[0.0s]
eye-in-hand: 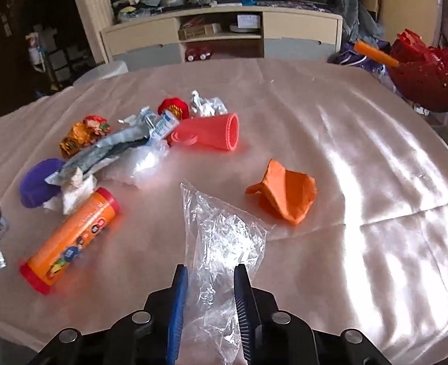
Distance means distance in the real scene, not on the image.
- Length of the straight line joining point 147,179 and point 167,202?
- Straight line: 0.037 m.
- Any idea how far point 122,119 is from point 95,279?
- I'd say 0.235 m.
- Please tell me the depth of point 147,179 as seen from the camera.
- 0.216 m.
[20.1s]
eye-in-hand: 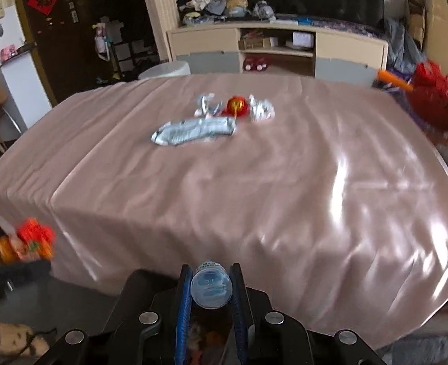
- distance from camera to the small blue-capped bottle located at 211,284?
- That's 0.101 m.
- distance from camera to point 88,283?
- Close to 0.437 m.
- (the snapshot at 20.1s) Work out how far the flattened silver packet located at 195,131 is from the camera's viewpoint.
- About 0.364 m from the camera.
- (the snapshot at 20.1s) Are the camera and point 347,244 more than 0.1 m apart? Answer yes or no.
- Yes
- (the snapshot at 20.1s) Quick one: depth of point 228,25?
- Roughly 1.364 m from the viewpoint.
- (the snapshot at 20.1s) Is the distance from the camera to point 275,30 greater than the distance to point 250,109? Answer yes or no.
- Yes
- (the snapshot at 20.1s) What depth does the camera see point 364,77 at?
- Point 364,77 sits about 1.294 m away.
